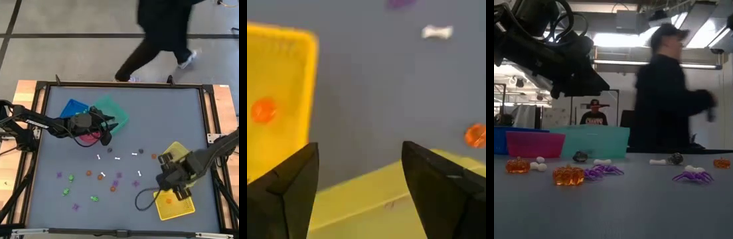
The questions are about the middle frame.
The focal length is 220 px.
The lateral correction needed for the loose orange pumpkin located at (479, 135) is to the right.
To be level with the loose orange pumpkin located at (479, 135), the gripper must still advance 0.10 meters.
